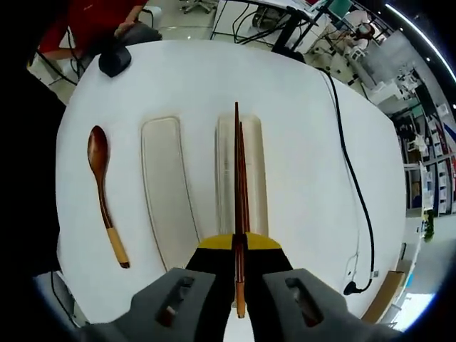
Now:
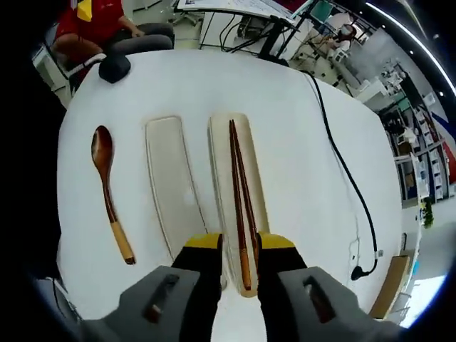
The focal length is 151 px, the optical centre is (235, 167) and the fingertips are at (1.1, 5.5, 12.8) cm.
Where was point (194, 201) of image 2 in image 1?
[187, 207]
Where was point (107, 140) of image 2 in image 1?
[102, 141]
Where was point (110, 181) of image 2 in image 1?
[105, 184]
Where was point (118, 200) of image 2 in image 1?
[114, 204]
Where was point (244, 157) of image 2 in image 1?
[250, 161]
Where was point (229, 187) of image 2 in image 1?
[231, 191]
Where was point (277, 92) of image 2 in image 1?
[290, 91]
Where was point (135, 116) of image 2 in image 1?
[133, 115]
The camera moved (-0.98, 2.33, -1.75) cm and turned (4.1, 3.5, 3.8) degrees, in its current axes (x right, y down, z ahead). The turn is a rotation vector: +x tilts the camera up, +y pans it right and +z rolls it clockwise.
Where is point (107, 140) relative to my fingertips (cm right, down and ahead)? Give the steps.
In image 1: (102, 141)
Lens distortion: too large to triangulate
Depth ≈ 14.4 cm
Right of the camera ≈ -17.1 cm
Down from the camera ≈ -3.6 cm
Offset = (right, down, depth) − fingertips = (-17.1, -3.6, 14.4) − (1.1, 5.5, 12.8) = (-18.2, -9.1, 1.6) cm
Would closing now pinch that exact spot? no
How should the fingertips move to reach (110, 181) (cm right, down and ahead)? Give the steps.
In image 1: (105, 184)
Lens distortion: too large to triangulate
Depth ≈ 14.3 cm
Right of the camera ≈ -16.1 cm
Down from the camera ≈ 1.8 cm
Offset = (right, down, depth) − fingertips = (-16.1, 1.8, 14.3) − (1.1, 5.5, 12.8) = (-17.2, -3.7, 1.5) cm
Would closing now pinch that exact spot? no
